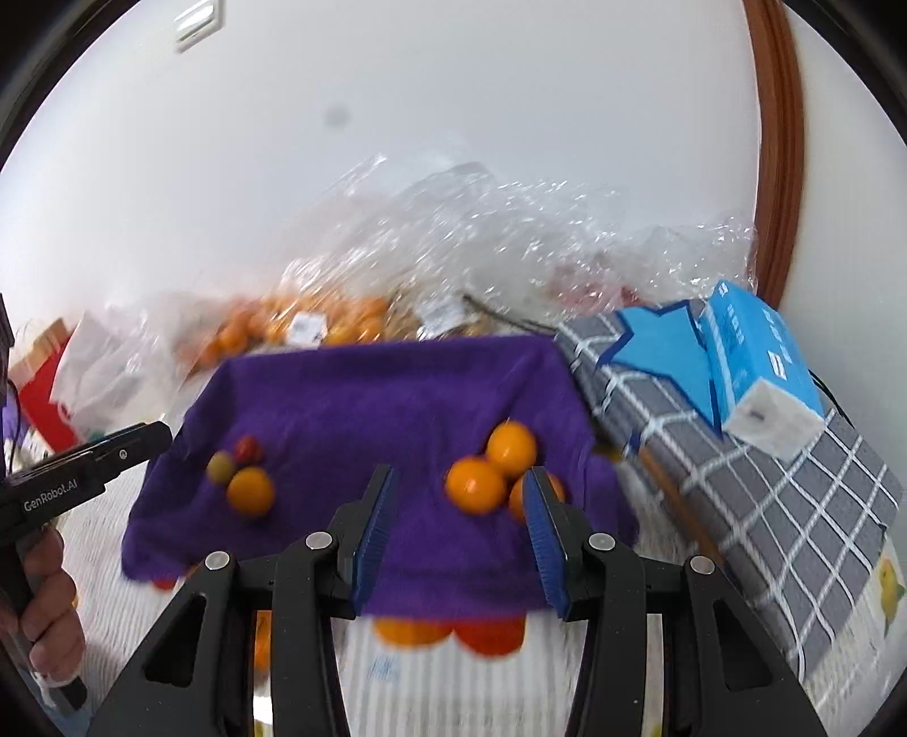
After mirroring the image horizontally, which of the two has the larger x coordinate, the green fruit at (221, 466) or the small orange at (474, 485)?
A) the green fruit
B) the small orange
-> A
Which of the green fruit at (221, 466) or the small orange at (474, 485) could be slid left, as the camera sees it, without getting any closer to the other?
A) the small orange
B) the green fruit
-> B
